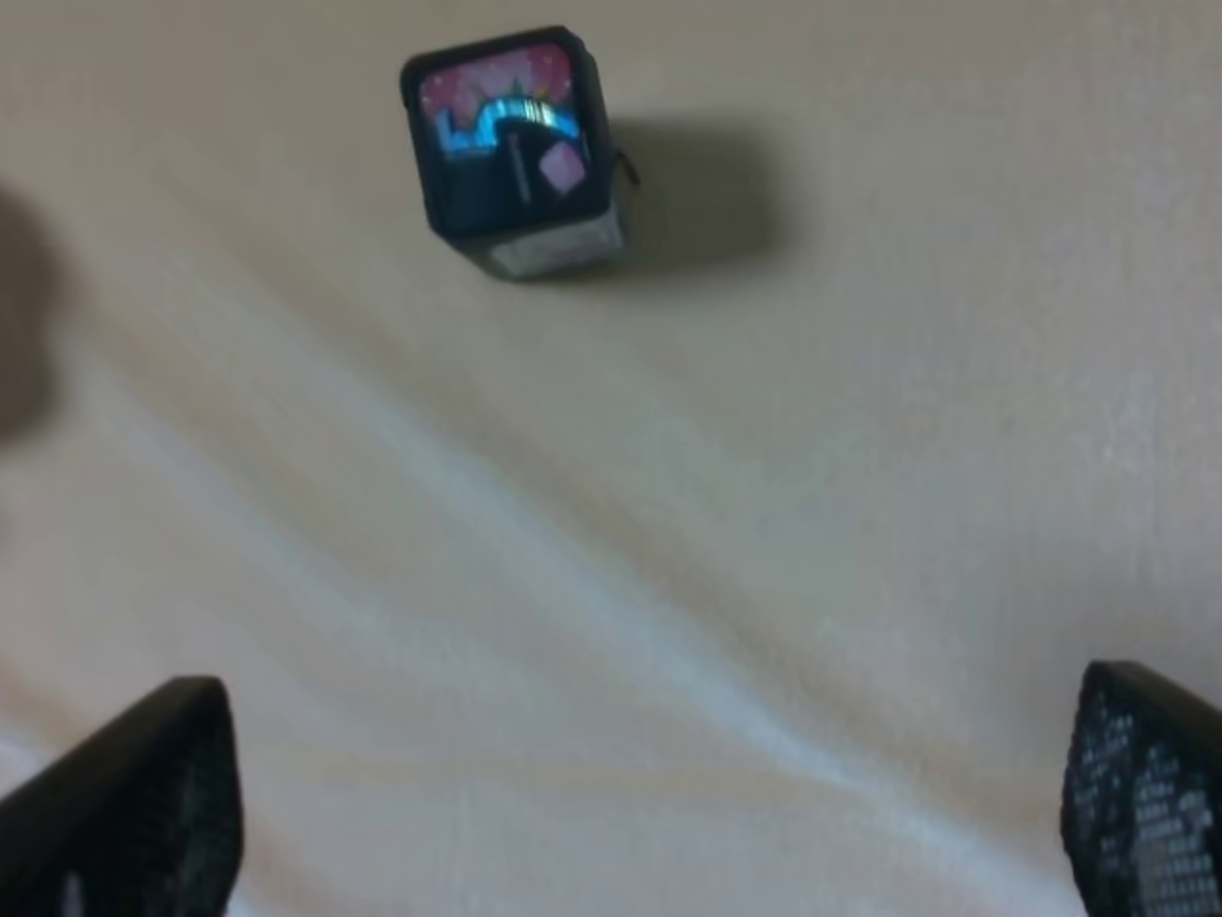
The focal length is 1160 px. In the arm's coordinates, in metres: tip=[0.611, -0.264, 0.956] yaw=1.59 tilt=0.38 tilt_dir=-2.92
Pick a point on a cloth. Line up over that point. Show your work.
Cloth: at (684, 581)
Where the gripper would land: (656, 543)
Gap right in the picture ≈ 0.008 m
Gap up in the picture ≈ -0.012 m
Picture right, in the arm's axes = (cos(yaw), sin(yaw)) = (cos(1.59), sin(1.59)) = (-0.019, 1.000)
Picture up, in the arm's axes = (-sin(yaw), cos(yaw)) = (-1.000, -0.019)
Move = gap right · picture right + gap up · picture up = 0.008 · (-0.019, 1.000) + (-0.012) · (-1.000, -0.019) = (0.012, 0.008) m
Target = tip + move = (0.611, -0.264) + (0.012, 0.008) = (0.623, -0.256) m
Length of the move = √(0.012² + 0.008²) = 0.014 m
Lined up before the move (within 0.02 m)? 0.014 < 0.02, so yes
